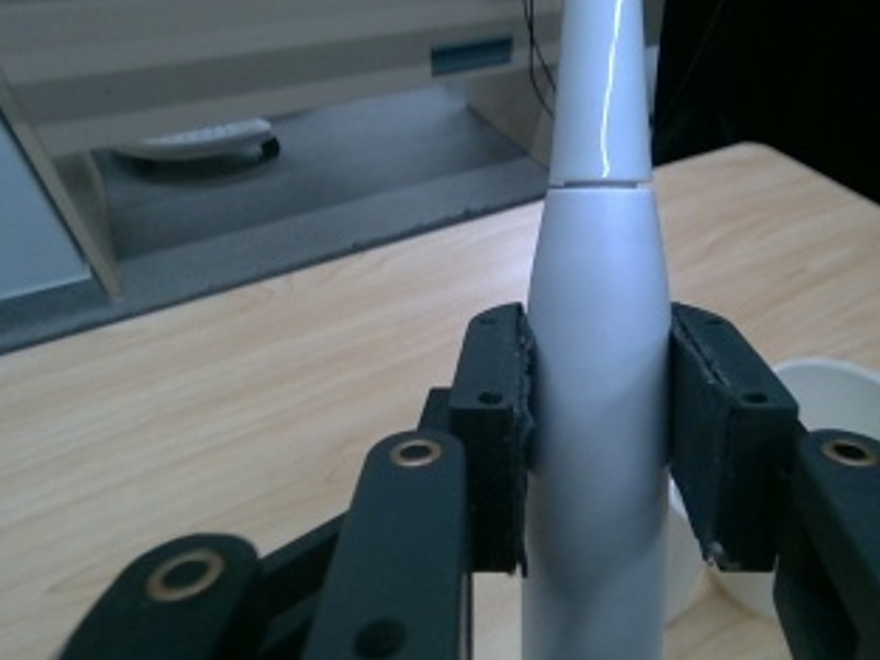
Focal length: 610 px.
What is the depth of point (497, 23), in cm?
142.9
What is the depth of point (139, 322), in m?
0.406
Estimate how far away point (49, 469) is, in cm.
32.1
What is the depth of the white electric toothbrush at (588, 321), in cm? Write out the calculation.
True span ≈ 2.2 cm
Opposite edges: (528, 320), (669, 323)
Span in pixels = sqrt((669 - 528)^2 + (323 - 320)^2) = 141 px
Depth = focal length * true span / span in pixels = 610 * 2.2 / 141 = 9.5 cm
